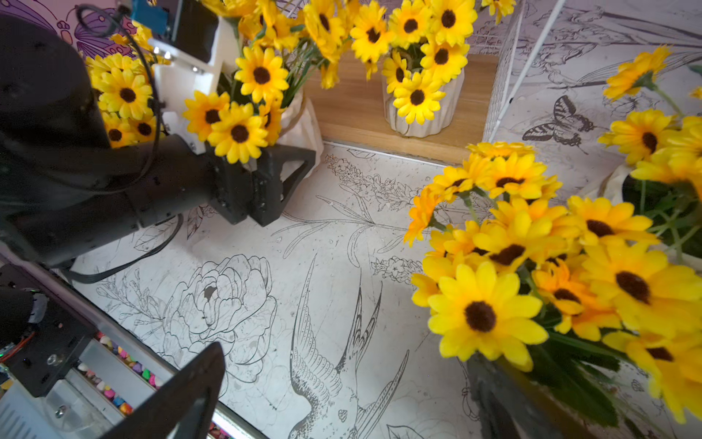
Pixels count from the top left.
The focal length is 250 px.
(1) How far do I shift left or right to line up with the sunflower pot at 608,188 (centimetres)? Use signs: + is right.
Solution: +19.7
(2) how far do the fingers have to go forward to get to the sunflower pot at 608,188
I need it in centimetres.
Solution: 11.3
